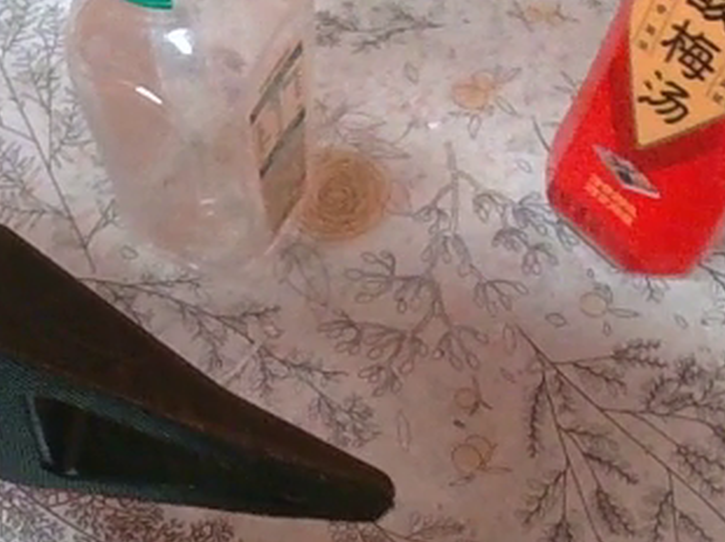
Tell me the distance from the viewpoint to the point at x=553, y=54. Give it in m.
Approx. 0.371 m
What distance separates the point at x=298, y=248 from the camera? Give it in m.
Approx. 0.325 m
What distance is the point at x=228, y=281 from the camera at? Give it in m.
Approx. 0.317 m
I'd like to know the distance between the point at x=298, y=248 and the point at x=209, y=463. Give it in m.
Approx. 0.200 m
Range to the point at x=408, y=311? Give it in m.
Approx. 0.314 m
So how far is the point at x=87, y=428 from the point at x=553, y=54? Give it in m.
Approx. 0.288 m
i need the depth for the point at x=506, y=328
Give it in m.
Approx. 0.312 m
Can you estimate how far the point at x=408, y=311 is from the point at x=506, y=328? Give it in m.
Approx. 0.033 m
